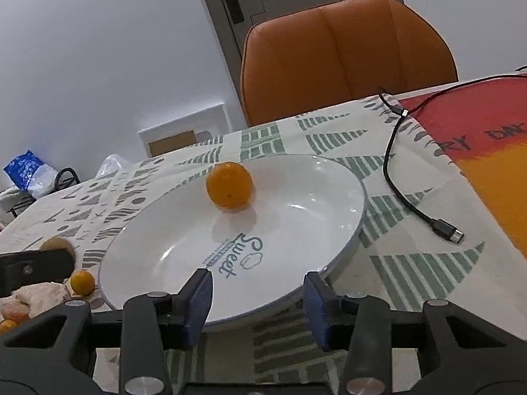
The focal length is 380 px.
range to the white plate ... 30.7 centimeters
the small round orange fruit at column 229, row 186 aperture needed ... 4.2 centimeters
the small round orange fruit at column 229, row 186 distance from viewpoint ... 33.3 centimeters
